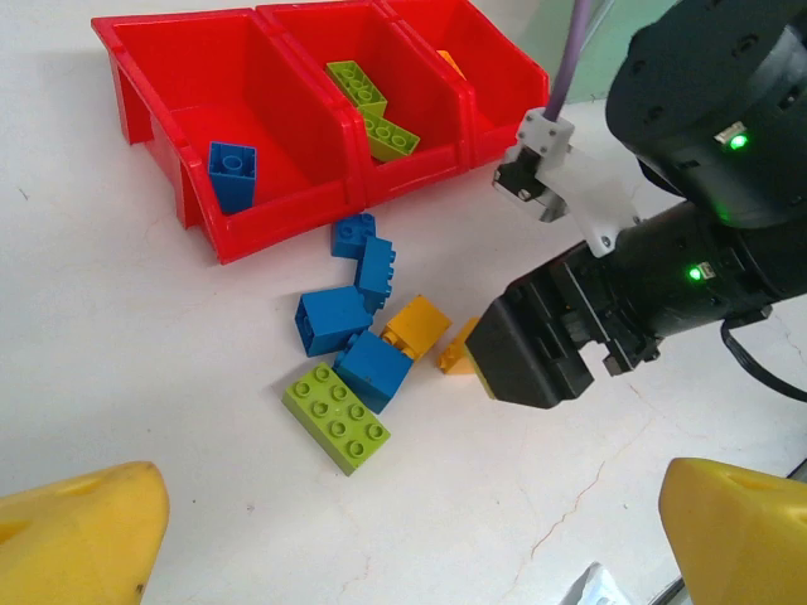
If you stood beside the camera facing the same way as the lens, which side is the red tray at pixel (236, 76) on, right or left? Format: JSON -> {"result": "left"}
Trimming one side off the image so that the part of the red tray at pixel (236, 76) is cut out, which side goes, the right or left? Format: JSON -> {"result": "left"}
